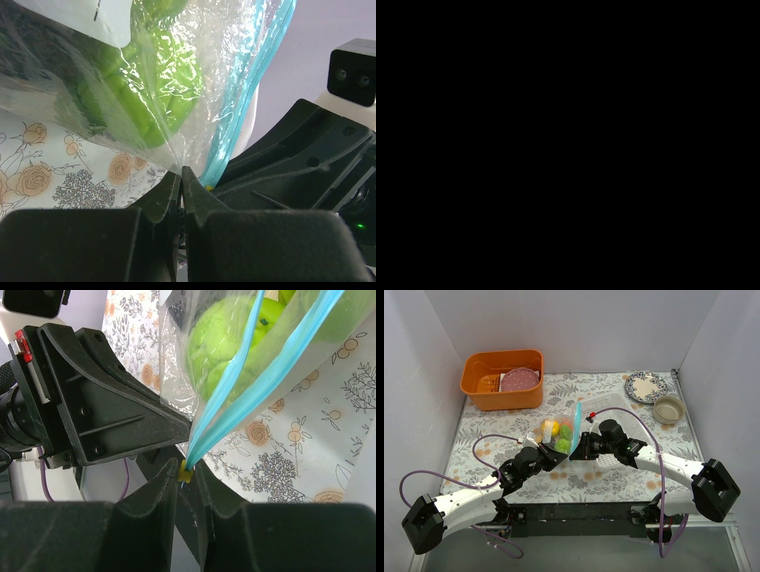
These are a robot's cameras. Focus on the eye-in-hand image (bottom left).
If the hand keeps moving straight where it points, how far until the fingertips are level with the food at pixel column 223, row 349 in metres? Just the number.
0.037
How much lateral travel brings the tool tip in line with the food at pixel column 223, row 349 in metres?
0.021 right
